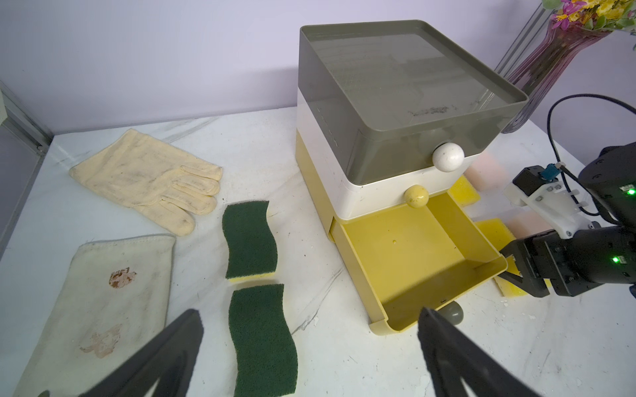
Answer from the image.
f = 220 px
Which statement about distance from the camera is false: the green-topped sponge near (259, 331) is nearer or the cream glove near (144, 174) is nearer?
The cream glove is nearer.
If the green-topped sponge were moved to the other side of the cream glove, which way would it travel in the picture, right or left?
Left.
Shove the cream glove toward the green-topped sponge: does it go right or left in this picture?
Right.
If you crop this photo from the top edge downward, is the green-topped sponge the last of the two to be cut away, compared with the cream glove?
Yes.
